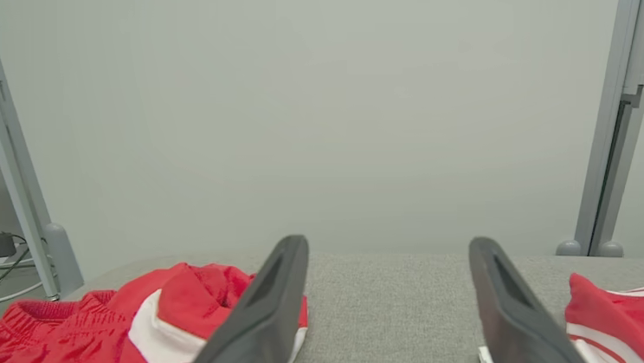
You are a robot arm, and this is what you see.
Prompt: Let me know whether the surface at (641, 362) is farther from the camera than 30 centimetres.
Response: no

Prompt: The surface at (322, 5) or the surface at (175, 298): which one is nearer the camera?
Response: the surface at (175, 298)

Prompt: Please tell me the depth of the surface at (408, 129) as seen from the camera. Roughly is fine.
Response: roughly 67 centimetres

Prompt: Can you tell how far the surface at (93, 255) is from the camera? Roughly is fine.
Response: roughly 90 centimetres

